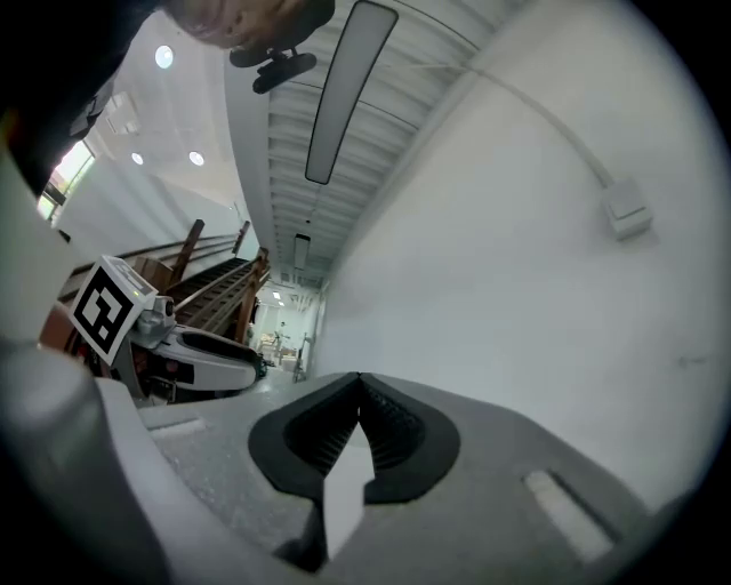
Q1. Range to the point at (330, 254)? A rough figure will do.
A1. 119 inches

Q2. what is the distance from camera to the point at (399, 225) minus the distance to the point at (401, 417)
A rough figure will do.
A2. 36 inches

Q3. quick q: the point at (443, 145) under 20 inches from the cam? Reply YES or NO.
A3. NO

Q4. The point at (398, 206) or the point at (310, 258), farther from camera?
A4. the point at (310, 258)

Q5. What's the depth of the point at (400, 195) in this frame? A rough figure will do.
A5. 41 inches

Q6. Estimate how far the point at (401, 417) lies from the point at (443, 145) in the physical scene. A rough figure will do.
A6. 41 inches

